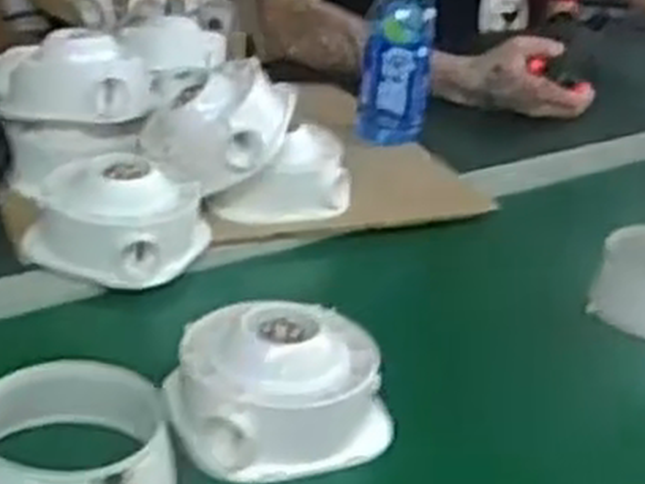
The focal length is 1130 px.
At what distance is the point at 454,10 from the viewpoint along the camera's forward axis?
166.7cm

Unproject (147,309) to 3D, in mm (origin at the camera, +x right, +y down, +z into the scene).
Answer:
(-142, 54, 917)

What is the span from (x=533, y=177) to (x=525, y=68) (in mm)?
224

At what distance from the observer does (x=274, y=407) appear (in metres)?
0.694

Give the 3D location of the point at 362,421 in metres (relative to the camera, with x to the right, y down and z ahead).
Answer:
(0.026, 0.116, 0.742)

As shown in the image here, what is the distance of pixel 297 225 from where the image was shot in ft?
3.299

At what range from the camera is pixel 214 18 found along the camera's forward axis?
8.971ft

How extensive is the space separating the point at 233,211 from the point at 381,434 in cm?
30.1

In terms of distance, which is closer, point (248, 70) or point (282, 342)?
point (282, 342)

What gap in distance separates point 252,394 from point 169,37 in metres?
0.602

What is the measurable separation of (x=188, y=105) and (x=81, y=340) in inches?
8.85

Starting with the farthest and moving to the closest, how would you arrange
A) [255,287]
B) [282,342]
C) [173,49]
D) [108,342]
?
[173,49], [255,287], [108,342], [282,342]

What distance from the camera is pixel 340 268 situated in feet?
3.465

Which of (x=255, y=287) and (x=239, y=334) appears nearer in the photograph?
(x=239, y=334)

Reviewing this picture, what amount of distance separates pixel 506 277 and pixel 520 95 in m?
0.339

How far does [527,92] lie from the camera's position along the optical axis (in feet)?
4.250

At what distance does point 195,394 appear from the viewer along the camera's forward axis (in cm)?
73.5

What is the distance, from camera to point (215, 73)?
99.0 cm

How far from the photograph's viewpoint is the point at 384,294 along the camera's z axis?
1035mm

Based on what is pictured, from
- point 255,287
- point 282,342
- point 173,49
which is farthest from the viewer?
point 173,49

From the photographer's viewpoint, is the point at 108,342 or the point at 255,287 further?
the point at 255,287

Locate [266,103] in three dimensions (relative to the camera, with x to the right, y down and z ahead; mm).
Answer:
(-49, -120, 968)

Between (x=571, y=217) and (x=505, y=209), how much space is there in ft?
0.222
